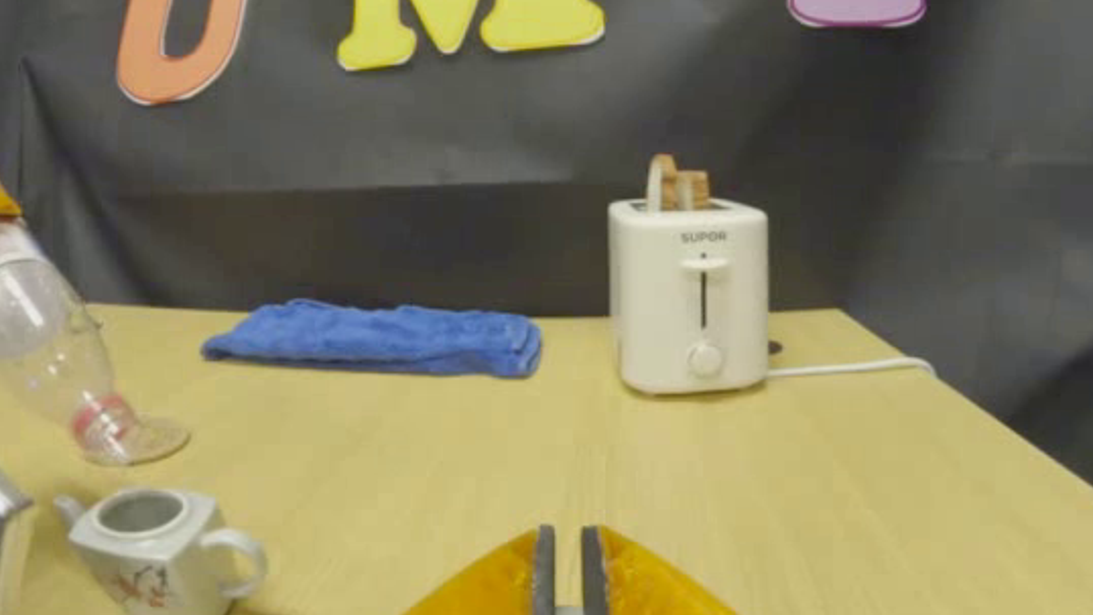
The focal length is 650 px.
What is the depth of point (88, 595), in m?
0.206
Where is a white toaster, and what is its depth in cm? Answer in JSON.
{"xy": [685, 256], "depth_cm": 50.3}
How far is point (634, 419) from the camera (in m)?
0.485
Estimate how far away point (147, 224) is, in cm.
85.6
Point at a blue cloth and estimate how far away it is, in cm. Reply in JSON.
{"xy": [441, 342], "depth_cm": 64.7}
